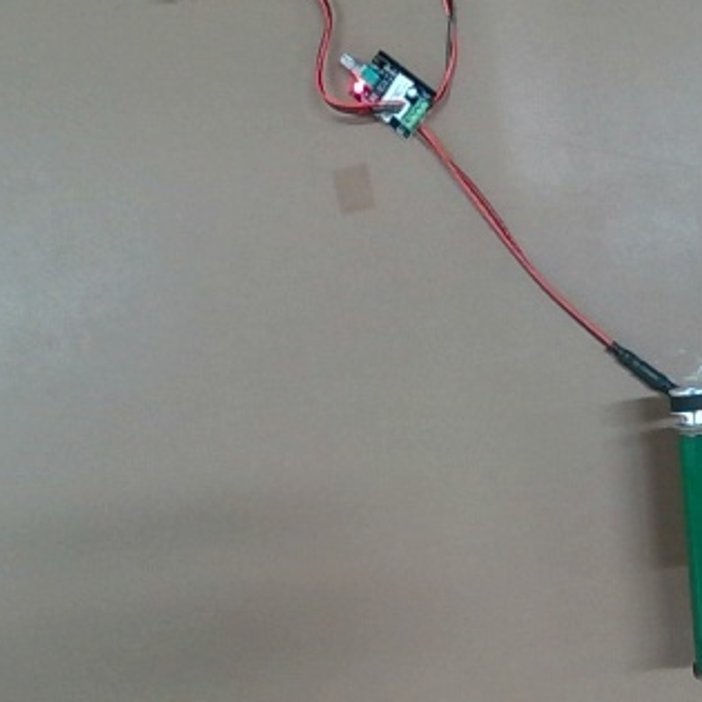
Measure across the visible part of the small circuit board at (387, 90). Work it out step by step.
Real size ≈ 6.5 cm
Endpoints: (344, 56), (421, 117)
Size in pixels = √((421 - 344)² + (117 - 56)²) = 98 px
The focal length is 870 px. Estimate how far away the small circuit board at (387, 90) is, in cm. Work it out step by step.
Distance from the camera = focal length × real size / size in pixels = 870 × 6.5 / 98 = 57.7 cm
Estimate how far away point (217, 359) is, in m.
0.589
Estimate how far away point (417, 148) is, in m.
0.570
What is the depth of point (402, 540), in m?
0.596
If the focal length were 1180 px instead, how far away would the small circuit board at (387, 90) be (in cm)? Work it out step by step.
Distance from the camera = focal length × real size / size in pixels = 1180 × 6.5 / 98 = 78.3 cm
